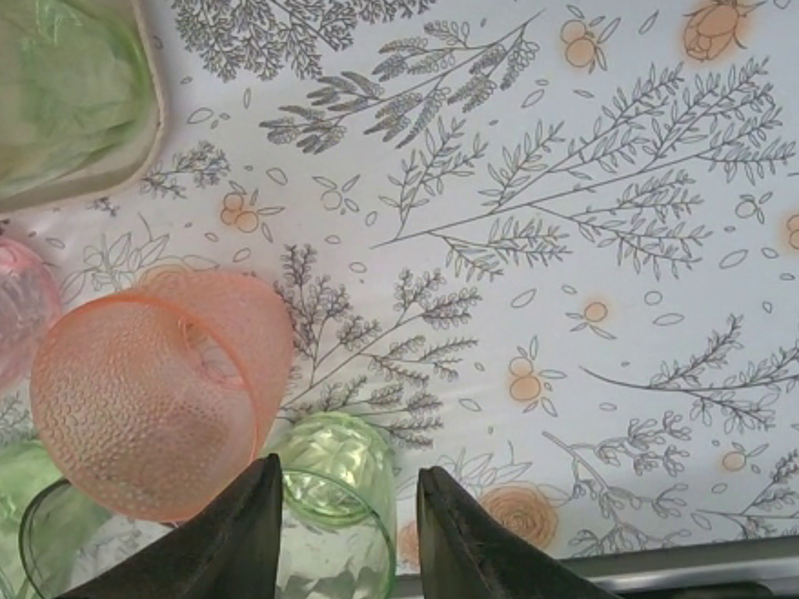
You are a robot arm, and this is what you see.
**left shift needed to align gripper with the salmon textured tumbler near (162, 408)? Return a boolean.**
true

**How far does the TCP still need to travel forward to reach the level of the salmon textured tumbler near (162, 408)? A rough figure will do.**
4 inches ahead.

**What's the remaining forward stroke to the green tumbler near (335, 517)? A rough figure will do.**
About 4 inches along the axis.

